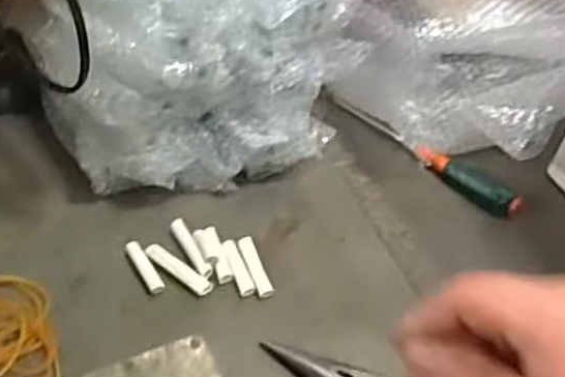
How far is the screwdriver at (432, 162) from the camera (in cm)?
47.4
